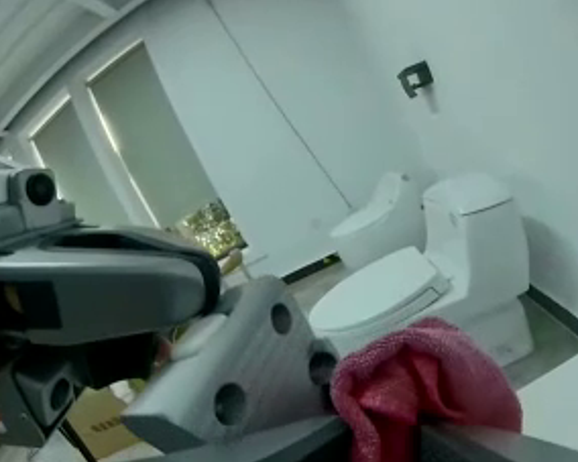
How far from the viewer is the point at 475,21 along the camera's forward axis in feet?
2.398

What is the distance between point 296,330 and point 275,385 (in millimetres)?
26

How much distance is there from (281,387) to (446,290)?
2.717 ft

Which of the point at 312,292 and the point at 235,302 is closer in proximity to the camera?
the point at 235,302

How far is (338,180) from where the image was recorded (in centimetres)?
255.8

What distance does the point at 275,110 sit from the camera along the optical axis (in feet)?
8.315

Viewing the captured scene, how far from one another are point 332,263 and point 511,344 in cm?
192.3

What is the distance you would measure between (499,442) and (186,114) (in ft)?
9.694

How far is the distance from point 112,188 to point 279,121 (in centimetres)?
164.6

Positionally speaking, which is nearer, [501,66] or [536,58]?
[536,58]

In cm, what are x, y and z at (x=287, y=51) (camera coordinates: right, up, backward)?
(-7.1, 144.0, -242.2)

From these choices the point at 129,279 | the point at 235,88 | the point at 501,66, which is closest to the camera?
the point at 129,279

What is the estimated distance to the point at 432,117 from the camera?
4.656ft

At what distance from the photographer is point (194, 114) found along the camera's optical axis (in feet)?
8.707

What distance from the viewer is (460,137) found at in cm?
118.4

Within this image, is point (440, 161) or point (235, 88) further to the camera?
point (235, 88)

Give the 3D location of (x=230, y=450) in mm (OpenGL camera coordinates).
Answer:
(-20, -59, -76)

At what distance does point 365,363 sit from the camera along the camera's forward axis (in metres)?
0.093

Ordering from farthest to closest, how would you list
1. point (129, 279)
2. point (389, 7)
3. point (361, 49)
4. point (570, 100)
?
point (361, 49) → point (389, 7) → point (570, 100) → point (129, 279)

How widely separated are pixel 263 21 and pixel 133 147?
5.120 feet

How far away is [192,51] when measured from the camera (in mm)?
2553

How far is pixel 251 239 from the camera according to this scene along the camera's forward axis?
279.4 cm

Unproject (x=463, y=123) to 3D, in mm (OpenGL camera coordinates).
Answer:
(680, 468, -1107)
